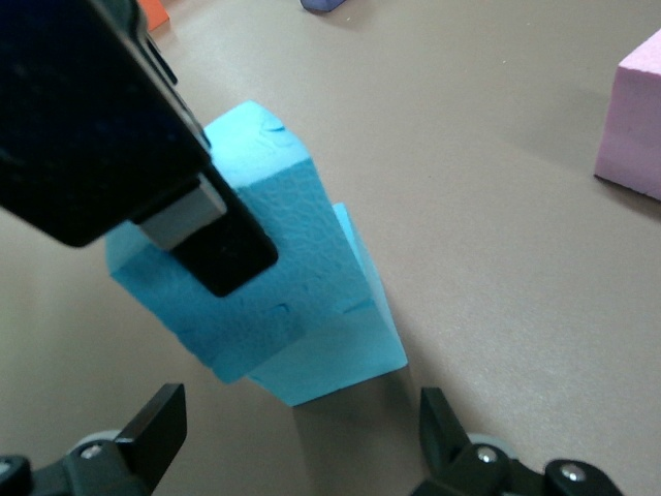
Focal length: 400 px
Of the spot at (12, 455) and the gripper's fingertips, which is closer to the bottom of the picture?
the spot at (12, 455)
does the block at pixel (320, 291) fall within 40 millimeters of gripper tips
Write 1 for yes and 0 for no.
0
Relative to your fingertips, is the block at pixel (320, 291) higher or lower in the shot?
higher
